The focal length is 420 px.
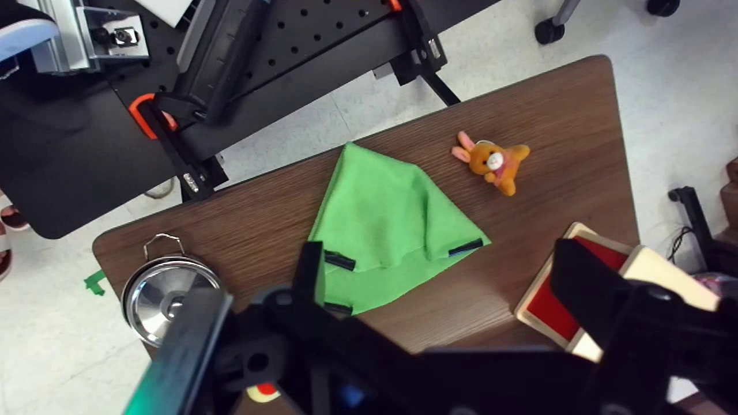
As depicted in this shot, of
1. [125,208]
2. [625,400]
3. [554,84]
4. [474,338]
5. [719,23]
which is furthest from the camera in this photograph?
[719,23]

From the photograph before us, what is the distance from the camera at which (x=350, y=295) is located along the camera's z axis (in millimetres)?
499

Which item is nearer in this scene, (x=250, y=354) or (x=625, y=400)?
(x=625, y=400)

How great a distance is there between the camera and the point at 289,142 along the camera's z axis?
1123mm

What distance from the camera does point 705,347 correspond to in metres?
0.103

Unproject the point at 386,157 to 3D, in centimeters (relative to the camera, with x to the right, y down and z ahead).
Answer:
(1.8, -5.6, 45.6)

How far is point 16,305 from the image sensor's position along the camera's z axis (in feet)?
3.563

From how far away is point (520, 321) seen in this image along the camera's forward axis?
1.857ft

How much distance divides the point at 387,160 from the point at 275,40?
16.0cm

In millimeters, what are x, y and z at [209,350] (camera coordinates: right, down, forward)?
(-35, 31, 92)

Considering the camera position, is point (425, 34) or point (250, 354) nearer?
point (250, 354)

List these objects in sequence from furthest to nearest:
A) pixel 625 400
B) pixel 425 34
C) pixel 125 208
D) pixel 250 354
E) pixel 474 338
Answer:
pixel 125 208 > pixel 474 338 > pixel 425 34 > pixel 250 354 > pixel 625 400

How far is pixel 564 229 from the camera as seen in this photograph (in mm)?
540

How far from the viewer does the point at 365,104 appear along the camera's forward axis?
1137mm

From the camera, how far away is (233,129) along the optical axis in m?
0.419

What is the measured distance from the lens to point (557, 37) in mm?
1151

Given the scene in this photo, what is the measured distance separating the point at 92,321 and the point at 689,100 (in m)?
1.866

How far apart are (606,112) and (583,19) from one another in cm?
86.7

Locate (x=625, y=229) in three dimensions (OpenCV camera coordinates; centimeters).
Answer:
(33.6, 2.7, 55.7)

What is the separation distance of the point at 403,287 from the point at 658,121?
1228 mm

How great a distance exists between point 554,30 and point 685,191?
697mm

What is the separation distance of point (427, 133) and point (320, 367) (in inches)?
15.70

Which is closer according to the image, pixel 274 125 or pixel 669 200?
pixel 274 125
